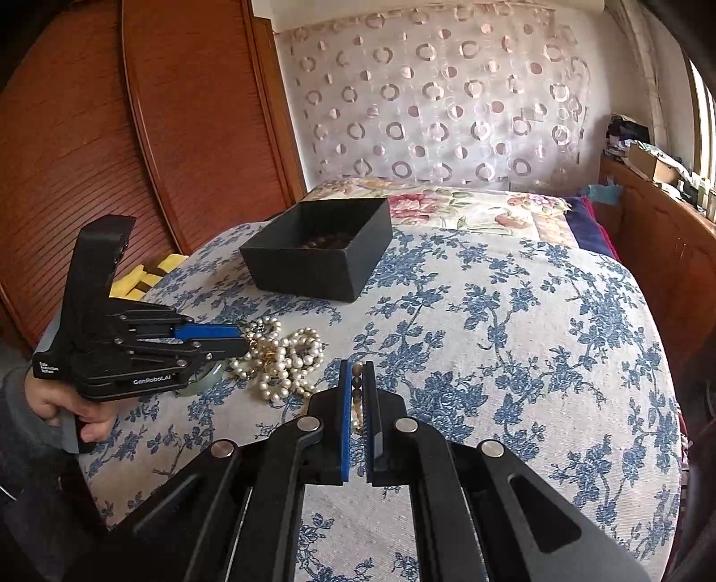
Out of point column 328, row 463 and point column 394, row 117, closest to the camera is point column 328, row 463.
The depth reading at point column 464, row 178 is 1.82 m.
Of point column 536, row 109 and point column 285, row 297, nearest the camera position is point column 285, row 297.
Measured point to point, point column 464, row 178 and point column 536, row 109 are 0.81 m apart.
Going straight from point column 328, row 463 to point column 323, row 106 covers 2.41 m.
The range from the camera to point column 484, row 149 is 1.61 m.
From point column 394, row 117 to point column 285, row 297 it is 2.01 m.
